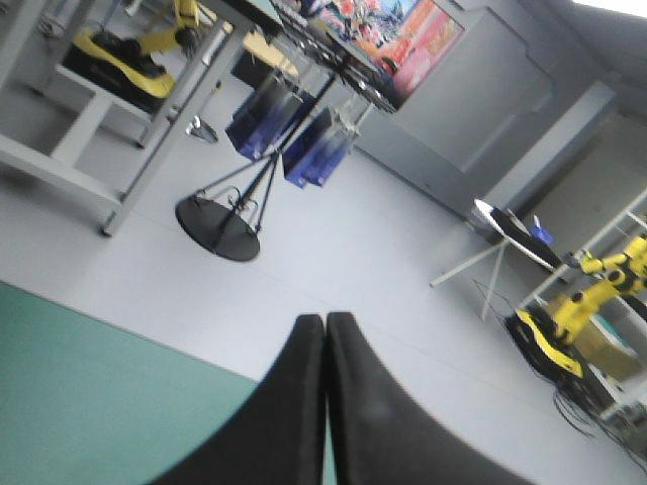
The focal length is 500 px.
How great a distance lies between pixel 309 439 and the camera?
6.9cm

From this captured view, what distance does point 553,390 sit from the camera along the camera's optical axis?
429.0 centimetres

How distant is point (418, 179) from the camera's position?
7203 mm

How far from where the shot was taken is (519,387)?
3.864 meters

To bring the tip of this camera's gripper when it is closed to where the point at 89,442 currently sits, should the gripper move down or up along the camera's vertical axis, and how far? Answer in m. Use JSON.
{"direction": "down", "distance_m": 0.169}

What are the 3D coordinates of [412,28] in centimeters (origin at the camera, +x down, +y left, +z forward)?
(-228.3, -111.8, 605.3)

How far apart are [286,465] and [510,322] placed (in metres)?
5.424

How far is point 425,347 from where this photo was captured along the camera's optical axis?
335.9 cm

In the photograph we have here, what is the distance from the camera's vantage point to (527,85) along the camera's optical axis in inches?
266.83

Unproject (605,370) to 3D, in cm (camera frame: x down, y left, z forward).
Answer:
(153.5, -286.1, 507.4)

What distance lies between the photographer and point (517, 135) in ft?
23.373

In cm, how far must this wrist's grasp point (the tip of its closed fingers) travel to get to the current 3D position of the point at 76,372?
47.0

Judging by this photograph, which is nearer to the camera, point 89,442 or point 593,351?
point 89,442

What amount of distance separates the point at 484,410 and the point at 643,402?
256.7cm

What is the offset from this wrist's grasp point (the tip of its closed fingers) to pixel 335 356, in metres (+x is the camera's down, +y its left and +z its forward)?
(-0.005, -0.001, -0.026)

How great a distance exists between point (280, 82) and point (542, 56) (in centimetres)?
545.5

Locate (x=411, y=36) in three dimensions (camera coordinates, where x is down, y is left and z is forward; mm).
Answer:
(-2203, -1115, 6099)

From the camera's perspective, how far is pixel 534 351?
471.9 centimetres

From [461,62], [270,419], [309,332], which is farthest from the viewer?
[461,62]

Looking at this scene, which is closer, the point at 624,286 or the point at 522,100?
the point at 624,286

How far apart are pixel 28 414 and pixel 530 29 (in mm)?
7144

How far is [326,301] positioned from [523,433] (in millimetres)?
1583

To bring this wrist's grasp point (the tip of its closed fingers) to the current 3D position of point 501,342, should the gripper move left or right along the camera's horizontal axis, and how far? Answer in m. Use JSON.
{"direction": "right", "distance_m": 1.594}

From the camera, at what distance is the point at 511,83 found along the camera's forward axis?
6737 millimetres

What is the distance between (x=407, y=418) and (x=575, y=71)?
7.815m

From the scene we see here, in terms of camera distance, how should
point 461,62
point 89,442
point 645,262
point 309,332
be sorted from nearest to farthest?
point 309,332, point 89,442, point 645,262, point 461,62

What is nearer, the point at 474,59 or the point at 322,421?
the point at 322,421
